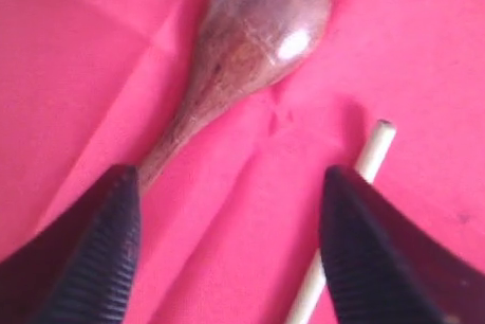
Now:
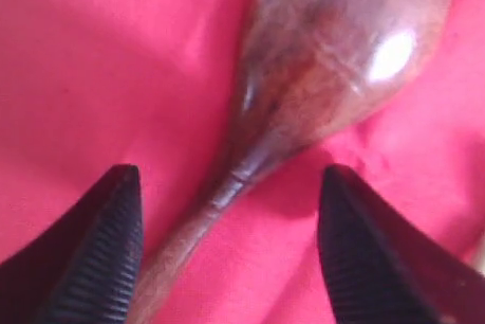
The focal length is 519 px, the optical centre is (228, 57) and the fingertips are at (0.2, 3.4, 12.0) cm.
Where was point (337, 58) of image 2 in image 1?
[259, 37]
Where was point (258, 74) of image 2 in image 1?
[208, 46]
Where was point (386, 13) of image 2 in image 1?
[290, 10]
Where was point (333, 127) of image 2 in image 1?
[255, 83]
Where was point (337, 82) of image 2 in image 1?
[258, 52]
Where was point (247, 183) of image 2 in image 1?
[198, 124]
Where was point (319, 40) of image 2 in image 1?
[248, 25]
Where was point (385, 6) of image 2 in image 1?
[289, 6]
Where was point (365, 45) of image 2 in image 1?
[276, 29]
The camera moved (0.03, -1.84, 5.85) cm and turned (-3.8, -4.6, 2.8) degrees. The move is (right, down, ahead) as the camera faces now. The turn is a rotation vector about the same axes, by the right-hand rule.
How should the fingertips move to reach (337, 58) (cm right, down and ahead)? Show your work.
Same point in image 1: (259, 37)
Lens distortion: small
Without the rotation = (259, 37) rotated by (3.8, 4.6, -2.8) degrees = (299, 0)
Parallax in y = 0 - 58 = -58 px
Pixels from centre = 0 - 57 = -57 px
Depth = (focal length * move down - pixels from centre * move ahead) / parallax = (519 * (-1.84) - (-57) * 5.85) / (-58) = (-954.96 - (-333.45)) / (-58) = -621.51 / (-58) = 10.7 cm
Right of the camera = (x - centre x) * depth / focal length = (337 - 228) * 10.7 / 519 = 2.2 cm
Down from the camera = (y - centre y) * depth / focal length = (58 - 57) * 10.7 / 519 = 0.0 cm
Offset = (right, down, depth) - fingertips = (2.2, 0.0, 10.7) - (0.2, 3.4, 12.0) = (2.0, -3.4, -1.3) cm
Between the fingers? no
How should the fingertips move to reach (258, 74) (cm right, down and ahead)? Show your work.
Same point in image 1: (208, 46)
Lens distortion: small
Without the rotation = (208, 46) rotated by (3.8, 4.6, -2.8) degrees = (248, 11)
Parallax in y = 11 - 74 = -63 px
Pixels from centre = 11 - 57 = -46 px
Depth = (focal length * move down - pixels from centre * move ahead) / parallax = (519 * (-1.84) - (-46) * 5.85) / (-63) = (-954.96 - (-269.1)) / (-63) = -685.86 / (-63) = 10.9 cm
Right of the camera = (x - centre x) * depth / focal length = (258 - 228) * 10.9 / 519 = 0.6 cm
Down from the camera = (y - centre y) * depth / focal length = (74 - 57) * 10.9 / 519 = 0.4 cm
Offset = (right, down, depth) - fingertips = (0.6, 0.4, 10.9) - (0.2, 3.4, 12.0) = (0.4, -3.0, -1.1) cm
Between the fingers? no
